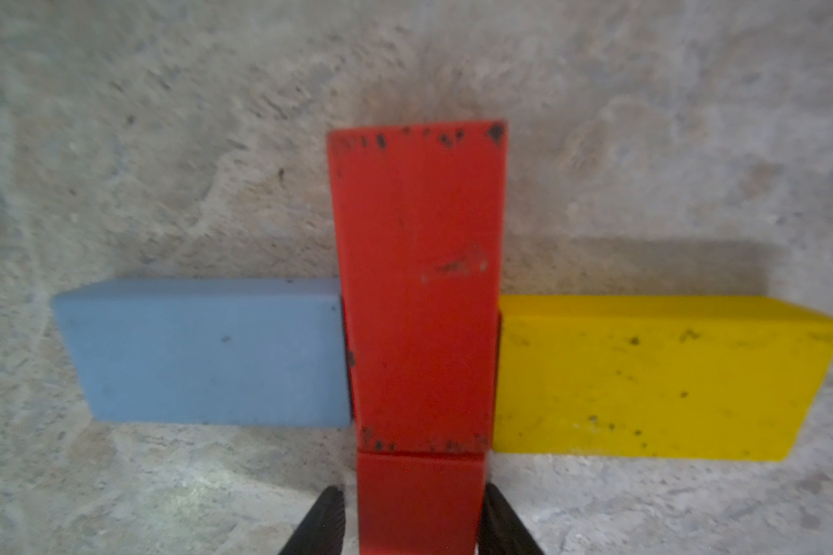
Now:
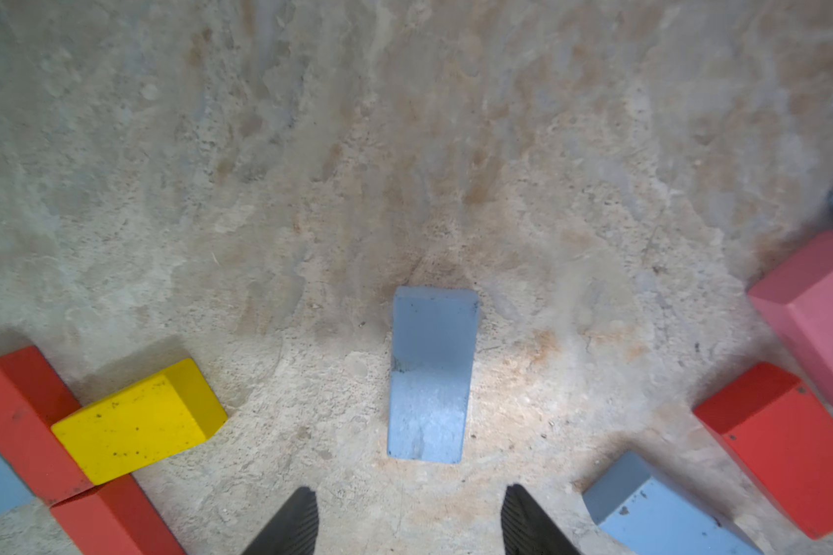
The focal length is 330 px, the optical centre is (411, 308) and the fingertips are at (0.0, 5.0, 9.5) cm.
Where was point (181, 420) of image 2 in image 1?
[782, 414]
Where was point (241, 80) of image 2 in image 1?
out of view
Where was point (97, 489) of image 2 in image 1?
[485, 458]
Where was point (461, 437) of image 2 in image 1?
out of view
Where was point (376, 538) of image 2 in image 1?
out of view
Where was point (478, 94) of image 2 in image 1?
out of view
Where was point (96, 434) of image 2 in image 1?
[591, 371]
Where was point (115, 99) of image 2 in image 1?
out of view
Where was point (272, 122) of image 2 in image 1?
out of view
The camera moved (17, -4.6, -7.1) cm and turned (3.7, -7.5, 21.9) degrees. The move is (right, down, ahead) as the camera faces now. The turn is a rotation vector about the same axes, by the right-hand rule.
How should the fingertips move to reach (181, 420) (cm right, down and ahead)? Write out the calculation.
Same point in image 1: (782, 414)
Lens distortion: small
Corrected for the turn = (782, 414) rotated by (-3.7, 7.5, -21.9) degrees = (923, 274)
Parallax in x = 923 - 181 = 742 px
Pixels from centre = 923 - 411 = 512 px
Depth = (focal length * move right - pixels from centre * move ahead) / parallax = (330 * 17 - 512 * (-7.1)) / 742 = (5610 - (-3635.2)) / 742 = 9245.2 / 742 = 12.5 cm
Right of the camera ~ -8.7 cm
Down from the camera ~ 3.9 cm
From the fingertips = (right, down, depth) - fingertips = (-8.7, 3.9, 12.5) - (0.0, 5.0, 9.5) = (-8.7, -1.1, 3.0) cm
Between the fingers? no
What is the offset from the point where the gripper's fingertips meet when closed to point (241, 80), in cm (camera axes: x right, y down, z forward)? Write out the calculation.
Same point in image 1: out of view, so can't triangulate
Depth ~ 10.0 cm
Right of the camera ~ -5.1 cm
Down from the camera ~ -6.5 cm
From the fingertips = (right, down, depth) - fingertips = (-5.1, -6.5, 10.0) - (0.0, 5.0, 9.5) = (-5.1, -11.5, 0.5) cm
Between the fingers? no
